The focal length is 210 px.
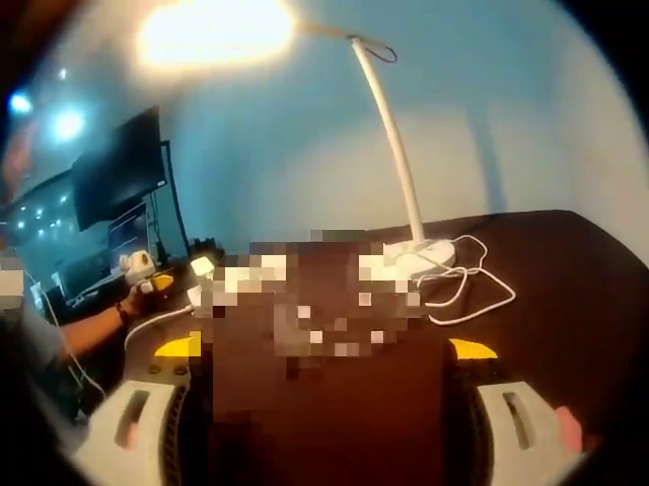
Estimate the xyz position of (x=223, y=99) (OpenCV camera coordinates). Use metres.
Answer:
(-0.652, -0.930, 1.025)

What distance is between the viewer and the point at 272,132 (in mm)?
837

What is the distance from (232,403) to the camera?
0.360 ft

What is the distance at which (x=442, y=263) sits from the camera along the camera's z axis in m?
0.233

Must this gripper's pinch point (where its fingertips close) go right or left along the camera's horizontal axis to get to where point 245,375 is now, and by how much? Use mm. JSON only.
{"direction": "left", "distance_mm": 75}

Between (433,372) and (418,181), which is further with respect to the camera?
(418,181)

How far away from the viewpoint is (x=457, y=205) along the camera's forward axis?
0.479 meters

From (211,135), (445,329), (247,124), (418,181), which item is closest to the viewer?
(445,329)

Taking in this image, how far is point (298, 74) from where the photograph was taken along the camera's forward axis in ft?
2.126

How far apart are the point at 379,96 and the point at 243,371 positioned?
1.221 ft

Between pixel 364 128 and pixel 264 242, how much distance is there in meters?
0.784

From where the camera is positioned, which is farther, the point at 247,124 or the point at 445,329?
the point at 247,124

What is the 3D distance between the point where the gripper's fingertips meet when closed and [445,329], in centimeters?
8.1

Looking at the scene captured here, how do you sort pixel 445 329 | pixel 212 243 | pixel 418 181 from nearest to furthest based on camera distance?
pixel 445 329 < pixel 418 181 < pixel 212 243

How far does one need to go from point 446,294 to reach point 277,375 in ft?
0.552

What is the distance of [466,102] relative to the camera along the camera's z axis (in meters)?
0.362

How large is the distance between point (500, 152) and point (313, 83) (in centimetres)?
65.2

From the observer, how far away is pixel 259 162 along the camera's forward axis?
956mm

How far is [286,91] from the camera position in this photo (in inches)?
28.09

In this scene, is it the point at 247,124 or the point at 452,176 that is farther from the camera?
the point at 247,124

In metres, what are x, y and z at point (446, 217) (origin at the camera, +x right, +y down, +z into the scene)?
(0.324, -0.076, 0.511)

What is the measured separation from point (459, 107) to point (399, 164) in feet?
1.126

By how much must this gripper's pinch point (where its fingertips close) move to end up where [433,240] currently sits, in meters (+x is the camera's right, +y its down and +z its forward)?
(0.162, -0.063, 0.190)

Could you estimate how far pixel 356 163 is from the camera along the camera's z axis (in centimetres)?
64.1

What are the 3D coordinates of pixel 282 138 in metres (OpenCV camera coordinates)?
(-0.182, -0.448, 0.808)

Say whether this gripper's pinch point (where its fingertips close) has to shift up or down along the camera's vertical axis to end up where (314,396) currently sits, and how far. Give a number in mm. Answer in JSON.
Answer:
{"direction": "down", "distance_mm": 39}

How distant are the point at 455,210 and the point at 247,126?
39.85 inches
